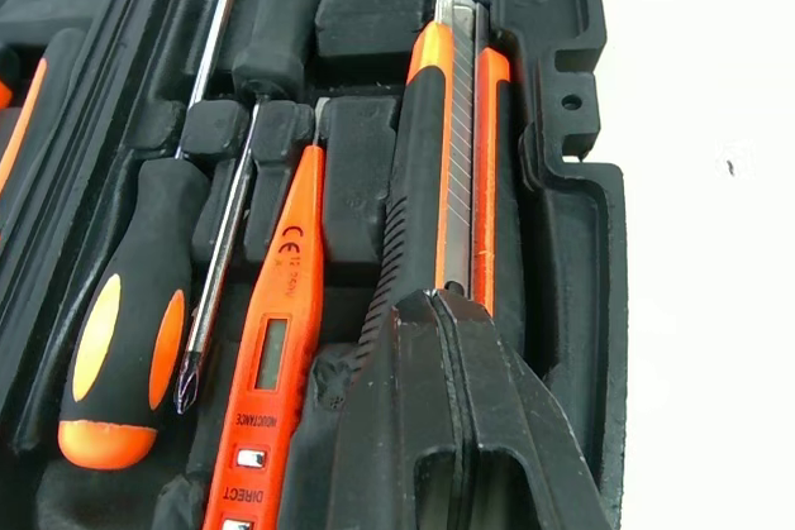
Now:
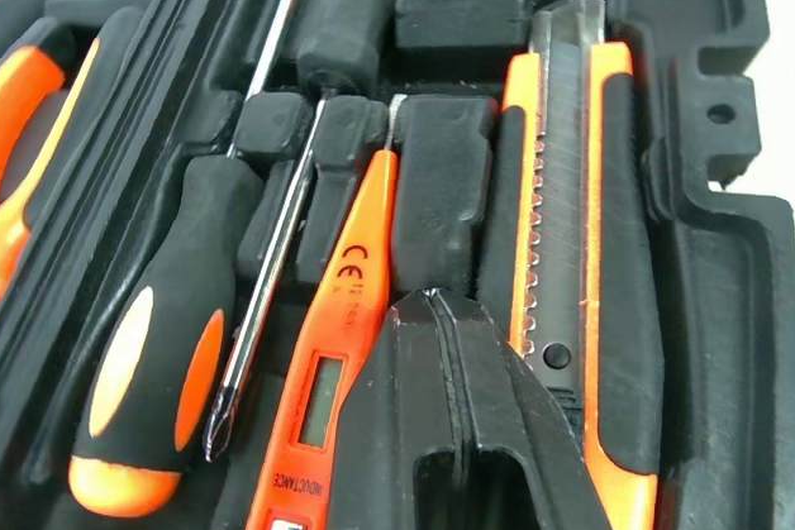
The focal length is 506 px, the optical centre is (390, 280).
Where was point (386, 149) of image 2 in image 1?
[314, 145]
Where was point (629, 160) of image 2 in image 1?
[510, 142]
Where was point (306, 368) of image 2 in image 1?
[258, 329]
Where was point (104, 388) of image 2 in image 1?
[83, 362]
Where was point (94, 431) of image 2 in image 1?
[78, 398]
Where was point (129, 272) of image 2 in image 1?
[95, 264]
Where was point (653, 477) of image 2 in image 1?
hidden
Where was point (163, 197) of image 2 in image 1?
[121, 197]
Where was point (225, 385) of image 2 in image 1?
[190, 350]
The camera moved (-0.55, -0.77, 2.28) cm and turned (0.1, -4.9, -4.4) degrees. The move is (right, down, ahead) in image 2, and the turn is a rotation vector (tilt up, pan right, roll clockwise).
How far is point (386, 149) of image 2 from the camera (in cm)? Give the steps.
In image 1: (314, 145)
Lens distortion: small
With the camera's turn undone = (314, 145) rotated by (-0.1, 4.9, 4.4) degrees = (368, 143)
Shift in x = 368 − 386 = -18 px
Pixels from centre = 368 − 390 = -22 px
Depth = (focal length × move right − pixels from centre × move ahead) / shift = (506 × (-0.55) − (-22) × 2.28) / (-18) = (-278.3 − (-50.16)) / (-18) = -228.14 / (-18) = 12.7 cm
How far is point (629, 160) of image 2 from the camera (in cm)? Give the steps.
In image 1: (510, 142)
Lens distortion: small
With the camera's turn undone = (510, 142) rotated by (-0.1, 4.9, 4.4) degrees = (567, 151)
Shift in x = 567 − 629 = -62 px
Pixels from centre = 567 − 390 = 177 px
Depth = (focal length × move right − pixels from centre × move ahead) / shift = (506 × (-0.55) − 177 × 2.28) / (-62) = (-278.3 − 403.56) / (-62) = -681.86 / (-62) = 11.0 cm
